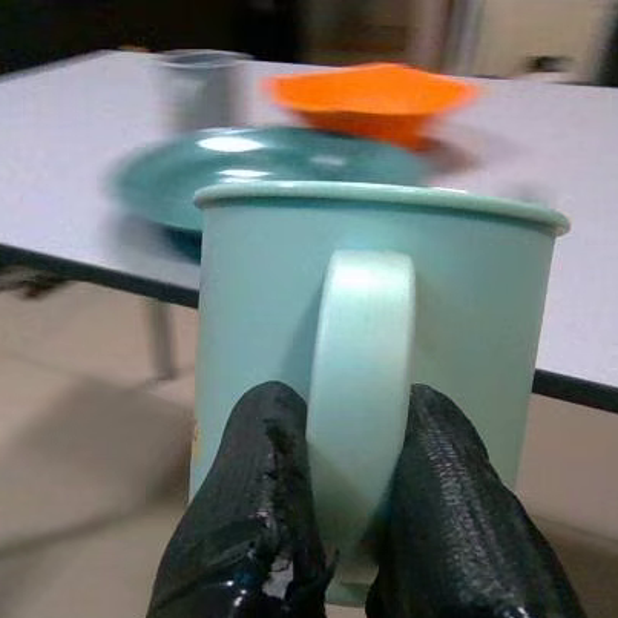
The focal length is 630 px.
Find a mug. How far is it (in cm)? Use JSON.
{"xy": [348, 292], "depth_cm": 7.9}
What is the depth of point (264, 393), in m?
0.083
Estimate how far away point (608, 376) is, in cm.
31.0
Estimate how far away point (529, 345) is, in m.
0.121
